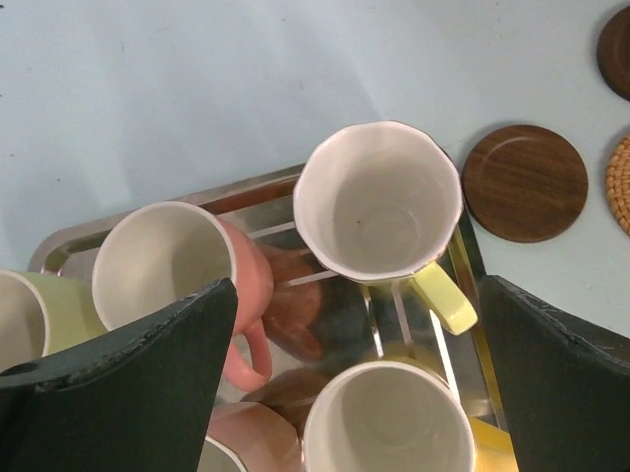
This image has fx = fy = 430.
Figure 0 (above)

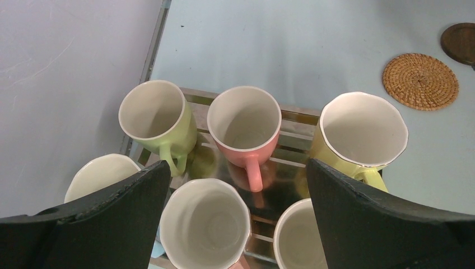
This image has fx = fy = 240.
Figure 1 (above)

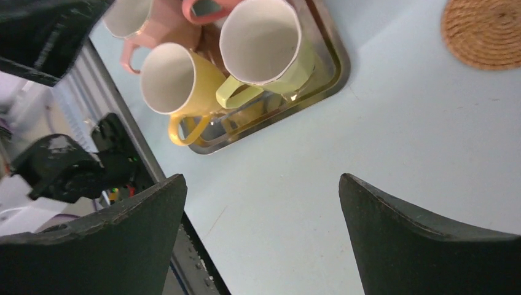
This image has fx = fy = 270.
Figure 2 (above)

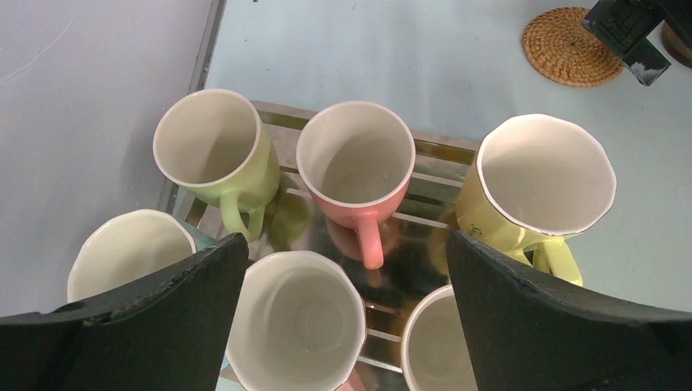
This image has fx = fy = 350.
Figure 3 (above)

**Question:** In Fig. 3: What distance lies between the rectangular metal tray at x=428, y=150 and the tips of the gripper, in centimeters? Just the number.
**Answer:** 22.5

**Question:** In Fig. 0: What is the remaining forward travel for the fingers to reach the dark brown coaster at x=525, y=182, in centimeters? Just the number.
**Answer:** 15.0

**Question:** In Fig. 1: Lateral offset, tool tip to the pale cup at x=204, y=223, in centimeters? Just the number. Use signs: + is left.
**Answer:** +4.3

